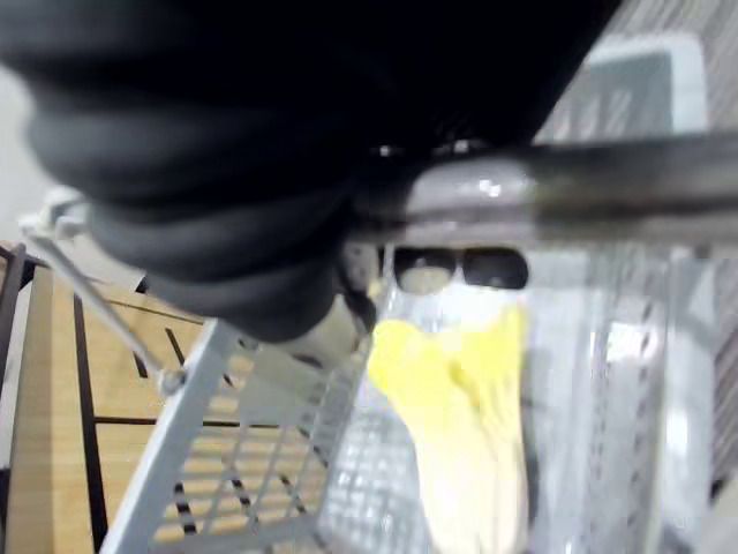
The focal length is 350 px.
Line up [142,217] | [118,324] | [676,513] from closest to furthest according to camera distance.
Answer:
1. [142,217]
2. [676,513]
3. [118,324]

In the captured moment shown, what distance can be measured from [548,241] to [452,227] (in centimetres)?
1.8

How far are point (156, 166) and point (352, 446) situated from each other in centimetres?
31.7

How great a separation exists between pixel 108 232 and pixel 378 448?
0.295 m

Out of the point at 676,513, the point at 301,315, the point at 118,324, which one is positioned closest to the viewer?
the point at 301,315

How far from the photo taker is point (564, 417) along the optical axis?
23.7cm

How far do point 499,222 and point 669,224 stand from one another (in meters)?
0.026

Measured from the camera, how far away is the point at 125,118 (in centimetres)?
4.3

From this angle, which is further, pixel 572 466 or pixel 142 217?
pixel 572 466

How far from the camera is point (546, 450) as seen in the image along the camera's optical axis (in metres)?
0.235

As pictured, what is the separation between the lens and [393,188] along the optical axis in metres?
0.073

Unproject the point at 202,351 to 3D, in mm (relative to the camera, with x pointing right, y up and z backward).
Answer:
(-93, -36, -207)

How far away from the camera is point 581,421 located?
23.1 cm

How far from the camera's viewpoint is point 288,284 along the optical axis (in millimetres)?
65

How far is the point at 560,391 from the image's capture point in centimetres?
24.2

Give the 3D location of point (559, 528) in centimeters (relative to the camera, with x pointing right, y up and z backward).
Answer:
(12.6, -14.9, -21.7)

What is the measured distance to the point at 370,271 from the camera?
0.102 m

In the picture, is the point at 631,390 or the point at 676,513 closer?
the point at 676,513

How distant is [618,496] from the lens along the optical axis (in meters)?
0.201

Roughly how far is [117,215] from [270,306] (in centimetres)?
2.8

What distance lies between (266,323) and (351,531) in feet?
0.964

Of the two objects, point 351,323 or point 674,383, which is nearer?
point 351,323

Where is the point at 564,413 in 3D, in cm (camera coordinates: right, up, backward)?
(14.0, -8.4, -23.7)
